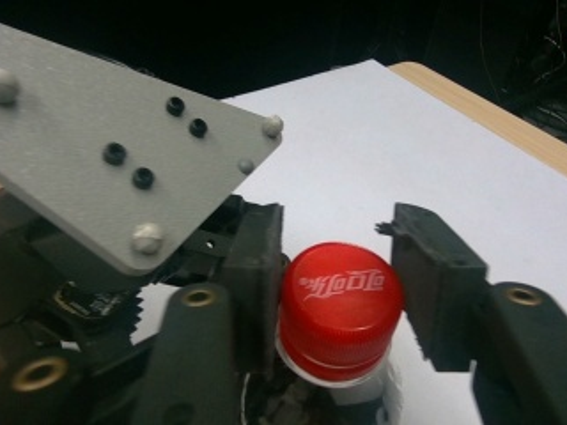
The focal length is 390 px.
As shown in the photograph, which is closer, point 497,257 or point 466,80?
point 497,257

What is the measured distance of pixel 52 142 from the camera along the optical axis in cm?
6.2

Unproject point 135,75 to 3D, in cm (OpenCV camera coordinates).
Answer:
(-2.8, -2.6, 7.5)

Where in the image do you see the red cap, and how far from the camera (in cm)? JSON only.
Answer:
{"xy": [335, 307], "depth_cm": 9.3}

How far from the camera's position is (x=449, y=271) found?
85 mm

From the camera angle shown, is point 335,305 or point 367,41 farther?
point 367,41

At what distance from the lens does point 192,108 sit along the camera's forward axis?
80 mm

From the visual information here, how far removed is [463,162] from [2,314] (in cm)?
43.3

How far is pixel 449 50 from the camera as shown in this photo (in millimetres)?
1480

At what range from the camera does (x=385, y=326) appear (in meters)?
0.093

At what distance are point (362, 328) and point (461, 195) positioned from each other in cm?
33.8

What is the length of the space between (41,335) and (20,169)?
47 mm

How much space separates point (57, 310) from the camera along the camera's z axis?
0.090 meters

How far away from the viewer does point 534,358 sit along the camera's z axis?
0.063 metres

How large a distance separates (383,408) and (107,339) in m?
0.070

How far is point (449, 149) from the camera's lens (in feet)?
1.430

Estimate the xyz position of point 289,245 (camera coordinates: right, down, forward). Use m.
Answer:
(0.006, 0.029, 0.338)

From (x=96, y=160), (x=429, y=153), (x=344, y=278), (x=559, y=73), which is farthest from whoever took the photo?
(x=559, y=73)
